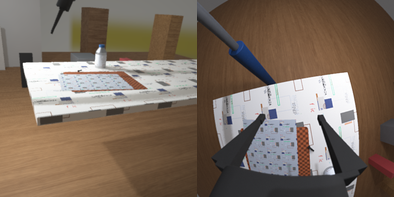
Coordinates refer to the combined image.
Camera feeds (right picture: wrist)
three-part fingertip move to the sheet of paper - 3 inches left, 8 inches down and 4 inches forward
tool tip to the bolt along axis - 4 inches
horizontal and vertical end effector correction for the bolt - 2 inches right and 8 inches down
